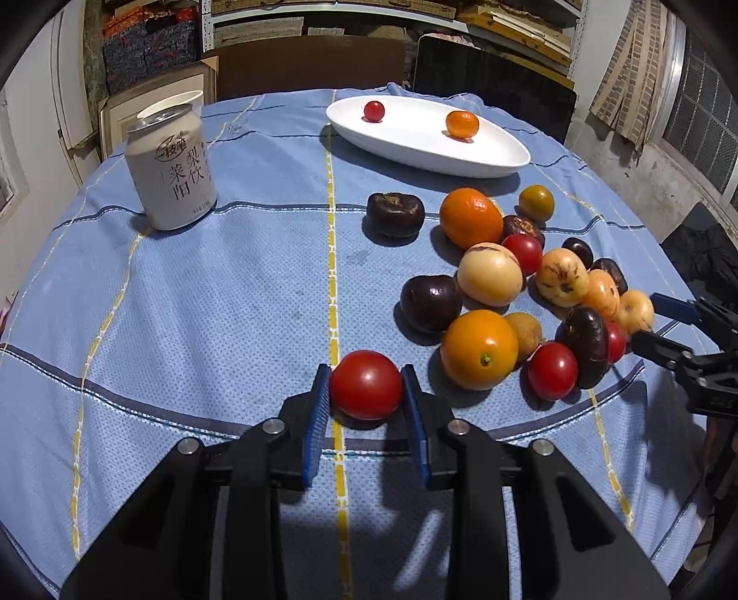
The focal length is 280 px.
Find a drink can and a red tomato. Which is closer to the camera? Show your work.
Drink can: pixel (172, 165), depth ≈ 14.2 cm
Red tomato: pixel (366, 386), depth ≈ 10.4 cm
Comparison: 10.4 < 14.2
Answer: red tomato
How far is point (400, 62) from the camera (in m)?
0.916
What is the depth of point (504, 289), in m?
0.147
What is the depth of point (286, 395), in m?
0.122
